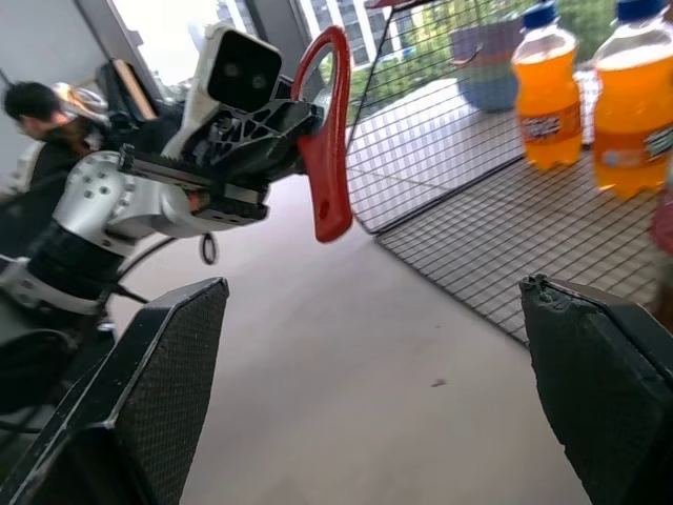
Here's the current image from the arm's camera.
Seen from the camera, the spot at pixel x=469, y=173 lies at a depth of 49 cm.
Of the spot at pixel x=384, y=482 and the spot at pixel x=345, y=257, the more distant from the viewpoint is the spot at pixel x=345, y=257.
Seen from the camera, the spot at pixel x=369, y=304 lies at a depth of 36 cm.
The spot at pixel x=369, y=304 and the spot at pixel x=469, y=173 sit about 23 cm from each other.
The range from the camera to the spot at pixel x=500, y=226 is 39 cm.
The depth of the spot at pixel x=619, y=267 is 30 cm.
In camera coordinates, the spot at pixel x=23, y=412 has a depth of 30 cm.
